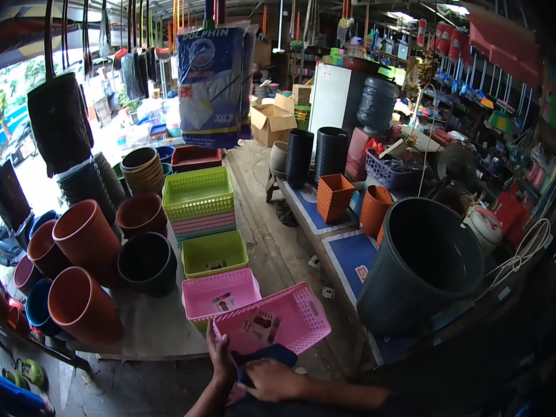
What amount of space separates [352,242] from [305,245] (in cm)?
65.9

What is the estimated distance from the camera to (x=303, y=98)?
292.3 centimetres

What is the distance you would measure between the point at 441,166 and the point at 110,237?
77.53 inches

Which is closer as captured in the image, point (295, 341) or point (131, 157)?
point (295, 341)

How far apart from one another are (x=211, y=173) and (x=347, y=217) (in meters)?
1.025

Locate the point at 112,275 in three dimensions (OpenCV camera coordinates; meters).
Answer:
(-0.935, 0.385, 0.907)

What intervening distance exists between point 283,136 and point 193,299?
9.635ft

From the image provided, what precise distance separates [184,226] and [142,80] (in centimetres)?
87.3

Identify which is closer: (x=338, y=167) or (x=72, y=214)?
(x=72, y=214)

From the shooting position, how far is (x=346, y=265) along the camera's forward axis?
1.264 metres

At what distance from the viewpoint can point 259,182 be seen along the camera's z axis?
264.1cm

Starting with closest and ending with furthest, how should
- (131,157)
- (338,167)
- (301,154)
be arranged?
(131,157) < (338,167) < (301,154)

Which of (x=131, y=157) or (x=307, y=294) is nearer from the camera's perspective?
(x=307, y=294)

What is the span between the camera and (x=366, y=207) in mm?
1245

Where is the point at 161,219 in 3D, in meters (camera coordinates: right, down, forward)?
(-0.680, 0.064, 1.125)

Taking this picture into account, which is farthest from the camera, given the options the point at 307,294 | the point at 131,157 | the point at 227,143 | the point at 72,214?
the point at 131,157

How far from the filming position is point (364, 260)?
4.180ft

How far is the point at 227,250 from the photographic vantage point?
0.903 metres

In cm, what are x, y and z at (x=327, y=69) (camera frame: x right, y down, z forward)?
(43.5, -117.7, 150.6)

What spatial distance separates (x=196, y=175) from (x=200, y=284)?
0.473 meters

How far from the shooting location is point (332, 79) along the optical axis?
4.890 ft

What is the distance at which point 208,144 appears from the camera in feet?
1.629

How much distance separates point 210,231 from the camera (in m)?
0.880
